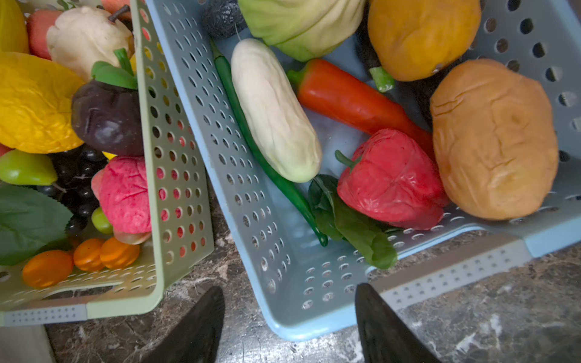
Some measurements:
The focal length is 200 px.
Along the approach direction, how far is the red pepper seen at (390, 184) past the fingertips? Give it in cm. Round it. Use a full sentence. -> Ignoring sideways offset, the red pepper seen at (390, 184) is ahead of the fingertips along the gripper's axis by 6 cm.
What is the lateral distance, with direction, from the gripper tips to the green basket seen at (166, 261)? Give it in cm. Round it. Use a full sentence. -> The off-center distance of the green basket seen at (166, 261) from the gripper centerline is 9 cm to the left.
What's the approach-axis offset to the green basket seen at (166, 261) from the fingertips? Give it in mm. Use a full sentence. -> Moving straight along its axis, the tool tip reaches the level of the green basket seen at (166, 261) after 43 mm.
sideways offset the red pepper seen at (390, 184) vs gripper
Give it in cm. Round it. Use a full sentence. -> The left/right displacement of the red pepper seen at (390, 184) relative to the tool tip is 7 cm to the right.
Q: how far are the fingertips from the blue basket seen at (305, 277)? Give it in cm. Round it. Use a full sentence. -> The blue basket seen at (305, 277) sits 7 cm from the gripper's fingertips.
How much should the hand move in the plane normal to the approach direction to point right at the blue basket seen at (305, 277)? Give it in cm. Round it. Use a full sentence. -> Aligning the claw with the blue basket seen at (305, 277) in the gripper's own frame takes 1 cm to the right and 5 cm down.
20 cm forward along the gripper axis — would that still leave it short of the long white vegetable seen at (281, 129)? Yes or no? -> no
